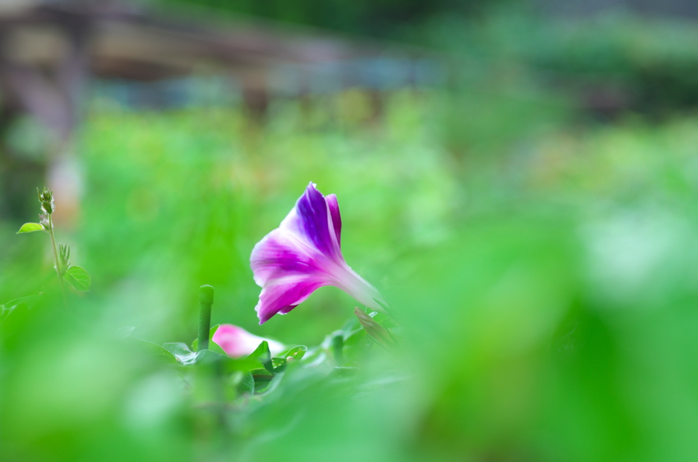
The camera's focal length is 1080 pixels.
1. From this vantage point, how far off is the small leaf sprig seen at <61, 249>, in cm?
46.1 cm.
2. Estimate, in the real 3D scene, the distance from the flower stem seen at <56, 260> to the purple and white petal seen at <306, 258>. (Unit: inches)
5.2 in.
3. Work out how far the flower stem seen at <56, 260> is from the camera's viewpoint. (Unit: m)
0.443 m.
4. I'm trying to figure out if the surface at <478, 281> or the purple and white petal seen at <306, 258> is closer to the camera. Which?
The surface at <478, 281>.
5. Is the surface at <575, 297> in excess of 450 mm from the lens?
No.
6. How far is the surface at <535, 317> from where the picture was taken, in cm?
30.0 cm.
